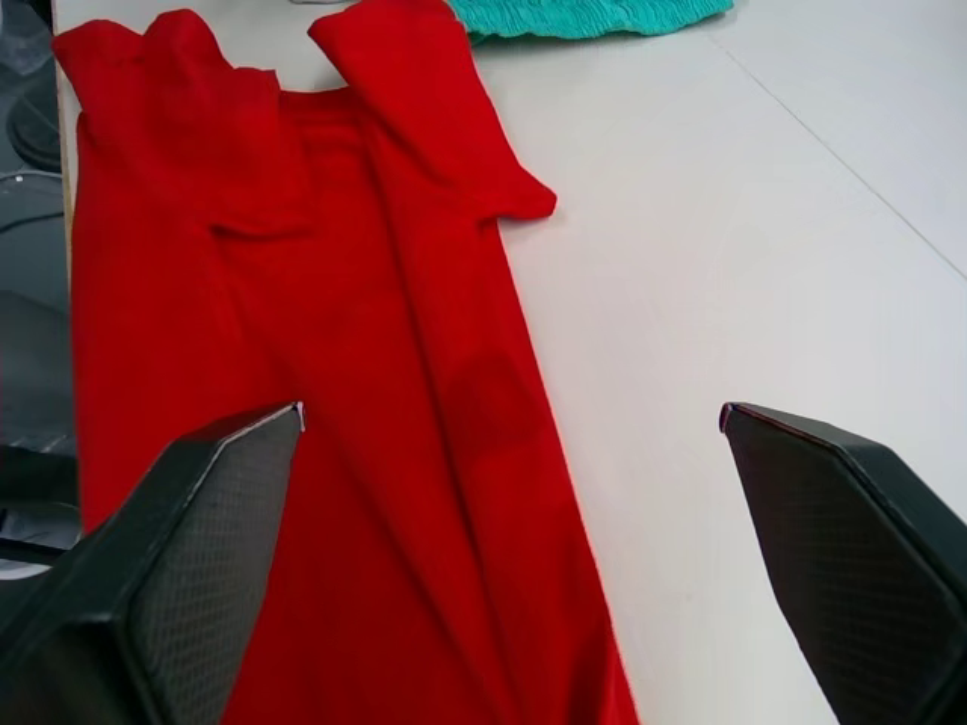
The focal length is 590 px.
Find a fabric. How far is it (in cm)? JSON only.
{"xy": [280, 245], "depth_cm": 25.6}
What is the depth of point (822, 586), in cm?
7.4
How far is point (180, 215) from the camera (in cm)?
24.7
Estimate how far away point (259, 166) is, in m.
0.27
